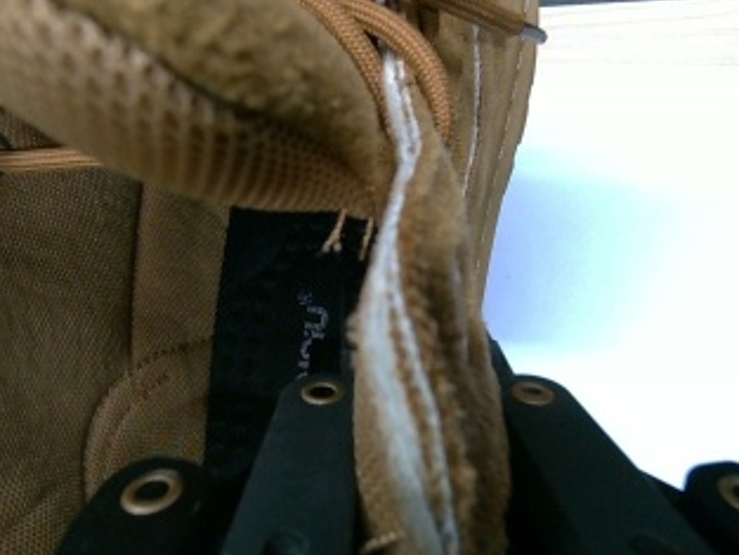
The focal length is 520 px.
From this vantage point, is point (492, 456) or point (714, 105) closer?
point (492, 456)

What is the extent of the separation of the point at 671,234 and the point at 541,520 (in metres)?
0.347

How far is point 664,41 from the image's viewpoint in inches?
14.44

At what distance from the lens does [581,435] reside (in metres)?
0.068

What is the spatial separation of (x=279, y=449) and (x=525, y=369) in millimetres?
319

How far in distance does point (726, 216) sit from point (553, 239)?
0.357 feet

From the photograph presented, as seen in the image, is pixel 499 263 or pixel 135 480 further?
pixel 499 263

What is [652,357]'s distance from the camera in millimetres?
343

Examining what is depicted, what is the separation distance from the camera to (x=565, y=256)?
1.186 feet

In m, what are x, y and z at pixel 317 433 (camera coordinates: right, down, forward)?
(-0.007, 0.021, 0.069)

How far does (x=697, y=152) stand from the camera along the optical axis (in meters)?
0.352

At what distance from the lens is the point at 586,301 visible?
355 millimetres

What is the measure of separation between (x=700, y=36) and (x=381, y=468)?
42.4 cm

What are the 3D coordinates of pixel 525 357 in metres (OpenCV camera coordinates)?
(0.108, 0.056, 0.359)

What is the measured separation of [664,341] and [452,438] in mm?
338

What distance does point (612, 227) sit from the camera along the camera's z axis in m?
0.357

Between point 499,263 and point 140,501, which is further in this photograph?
point 499,263

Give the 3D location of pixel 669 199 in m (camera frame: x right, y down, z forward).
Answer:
(0.203, -0.053, 0.352)

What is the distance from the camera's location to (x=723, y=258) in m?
0.341

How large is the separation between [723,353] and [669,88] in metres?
0.183

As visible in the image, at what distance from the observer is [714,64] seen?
35.8 cm
